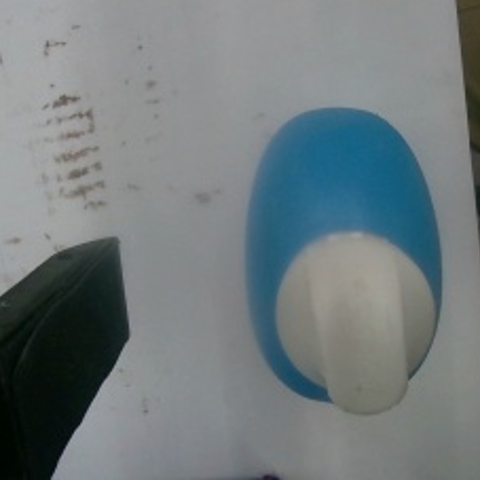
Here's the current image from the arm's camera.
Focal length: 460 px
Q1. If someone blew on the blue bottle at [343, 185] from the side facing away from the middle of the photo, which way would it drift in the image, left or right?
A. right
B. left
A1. B.

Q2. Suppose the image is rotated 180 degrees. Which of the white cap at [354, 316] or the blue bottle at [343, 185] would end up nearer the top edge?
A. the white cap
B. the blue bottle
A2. A.

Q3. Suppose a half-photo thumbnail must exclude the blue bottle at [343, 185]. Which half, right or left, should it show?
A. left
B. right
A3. A.

